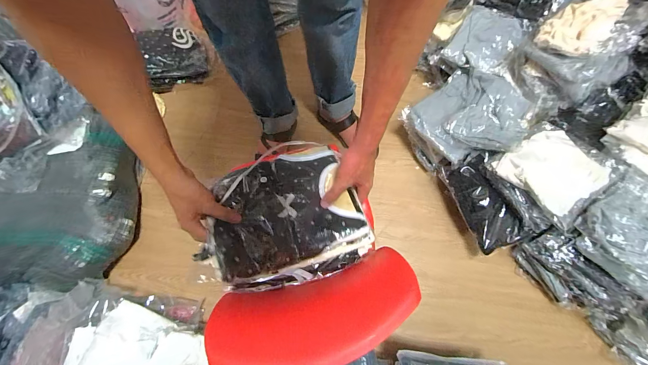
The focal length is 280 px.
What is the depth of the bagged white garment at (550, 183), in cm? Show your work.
Edge pixels: (491, 157), (573, 226)
Actual size: about 27.9 cm
Size in the image = sqrt((573 - 491)^2 + (226 - 157)^2) = 107 px
Depth = focal length * actual size / size in the image = 280 * 27.9 / 107 = 73.0 cm
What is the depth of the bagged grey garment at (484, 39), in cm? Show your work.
Edge pixels: (496, 9), (454, 68)
Actual size: about 22.7 cm
Size in the image = sqrt((496 - 454)^2 + (68 - 9)^2) = 72 px
Depth = focal length * actual size / size in the image = 280 * 22.7 / 72 = 88.3 cm
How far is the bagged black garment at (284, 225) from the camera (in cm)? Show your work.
Edge pixels: (193, 259), (353, 189)
Actual size: about 31.4 cm
Size in the image = sqrt((353 - 193)^2 + (259 - 189)^2) = 175 px
Depth = focal length * actual size / size in the image = 280 * 31.4 / 175 = 50.2 cm
